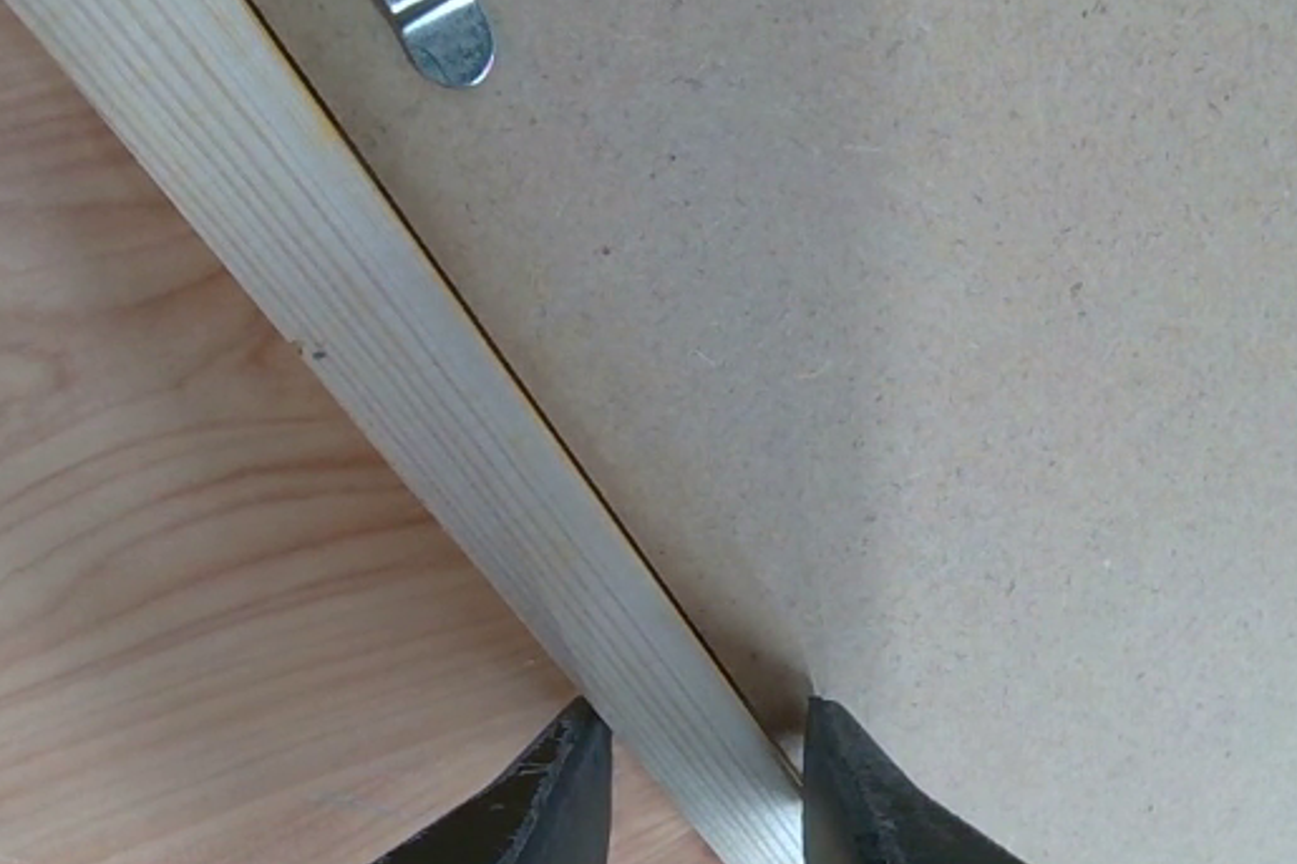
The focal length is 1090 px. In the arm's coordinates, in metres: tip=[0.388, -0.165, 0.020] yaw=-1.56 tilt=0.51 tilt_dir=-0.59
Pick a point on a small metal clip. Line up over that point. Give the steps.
Small metal clip: at (447, 66)
Going straight down, the gripper lands at: (702, 717)
Offset right in the picture ≈ -0.027 m
Offset up in the picture ≈ 0.081 m
Picture right, in the arm's axes = (cos(yaw), sin(yaw)) = (cos(-1.56), sin(-1.56)) = (0.011, -1.000)
Picture up, in the arm's axes = (-sin(yaw), cos(yaw)) = (1.000, 0.011)
Move = offset right × picture right + offset up × picture up = -0.027 × (0.011, -1.000) + 0.081 × (1.000, 0.011) = (0.081, 0.028) m
Goal = tip + move = (0.388, -0.165) + (0.081, 0.028) = (0.469, -0.137) m
Distance to move = √(0.081² + 0.028²) = 0.086 m
Lined up already (within 0.02 m)? 0.086 ≥ 0.02, so no
